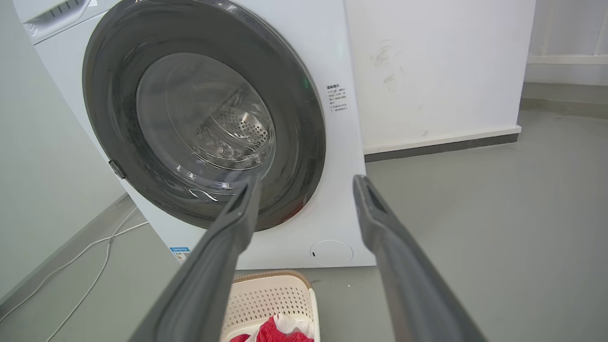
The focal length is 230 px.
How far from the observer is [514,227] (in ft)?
2.159

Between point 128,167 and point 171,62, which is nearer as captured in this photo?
point 171,62

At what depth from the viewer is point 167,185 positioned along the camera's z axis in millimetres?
561

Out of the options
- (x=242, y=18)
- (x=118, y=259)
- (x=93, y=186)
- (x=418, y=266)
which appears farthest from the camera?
(x=93, y=186)

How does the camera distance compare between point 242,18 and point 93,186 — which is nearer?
point 242,18

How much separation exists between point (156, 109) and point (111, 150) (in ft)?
0.439

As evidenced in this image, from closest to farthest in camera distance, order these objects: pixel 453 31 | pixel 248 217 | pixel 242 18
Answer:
pixel 248 217, pixel 242 18, pixel 453 31

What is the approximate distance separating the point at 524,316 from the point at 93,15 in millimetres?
1034

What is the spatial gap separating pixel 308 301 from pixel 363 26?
2.965 feet

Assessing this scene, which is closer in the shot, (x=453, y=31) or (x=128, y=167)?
(x=128, y=167)

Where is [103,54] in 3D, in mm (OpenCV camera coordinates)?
(-344, -199, 396)

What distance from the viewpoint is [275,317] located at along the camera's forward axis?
0.583 m

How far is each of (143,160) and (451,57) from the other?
105.0cm

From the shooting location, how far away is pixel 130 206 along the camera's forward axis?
1333mm

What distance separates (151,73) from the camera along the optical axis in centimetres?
45.0

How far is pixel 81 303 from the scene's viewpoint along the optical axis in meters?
0.812

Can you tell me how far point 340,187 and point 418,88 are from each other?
67.0cm

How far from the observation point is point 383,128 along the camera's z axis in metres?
1.032

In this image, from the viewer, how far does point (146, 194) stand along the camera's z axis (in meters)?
0.561

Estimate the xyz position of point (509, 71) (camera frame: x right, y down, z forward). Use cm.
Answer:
(78.2, -36.8, 85.6)

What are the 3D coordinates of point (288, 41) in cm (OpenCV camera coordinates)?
(-2.1, -20.4, 37.6)

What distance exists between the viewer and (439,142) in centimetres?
101.5

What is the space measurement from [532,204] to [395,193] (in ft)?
1.342
